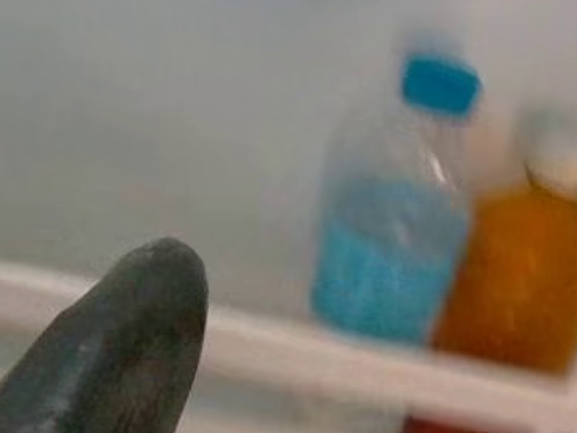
Question: How far off is the pale cap near [569, 171] from whoever took this picture? Reply in plain English.
Answer: Approximately 25 centimetres.

Question: Which is nearer in depth, the spot at [312, 372] or the spot at [90, 392]? Reply in plain English.
Answer: The spot at [90, 392] is closer to the camera.

Question: How far is the spot at [307, 332] from me, looking through this camera? Reply in plain English.
Answer: About 24 centimetres.

